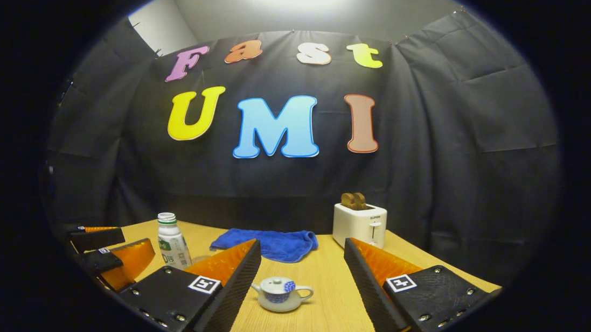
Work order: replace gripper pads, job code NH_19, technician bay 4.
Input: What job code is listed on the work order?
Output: NH_19
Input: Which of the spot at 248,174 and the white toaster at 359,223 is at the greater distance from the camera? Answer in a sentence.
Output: Comparing the spot at 248,174 with the white toaster at 359,223, the object at greater depth is the spot at 248,174.
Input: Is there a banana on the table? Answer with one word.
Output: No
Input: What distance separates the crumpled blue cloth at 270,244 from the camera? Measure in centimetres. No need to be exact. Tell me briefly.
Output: The crumpled blue cloth at 270,244 sits 52cm from the camera.
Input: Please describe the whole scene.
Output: A light wooden table holds a small teapot, a bottle, a blue cloth and a white toaster with bread in it. Behind it hangs a black curtain with colorful letters spelling "Fast UMI". Black and orange gripper parts reach in from the bottom of the view.
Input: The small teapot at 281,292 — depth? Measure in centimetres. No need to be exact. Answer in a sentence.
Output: The distance between the lens and the small teapot at 281,292 is 20cm.
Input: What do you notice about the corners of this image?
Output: The corners are dark because the wide-angle lens gives the picture a rounded black border.
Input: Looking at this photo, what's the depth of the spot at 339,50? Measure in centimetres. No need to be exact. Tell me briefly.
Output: From the lens, the spot at 339,50 is about 83cm away.
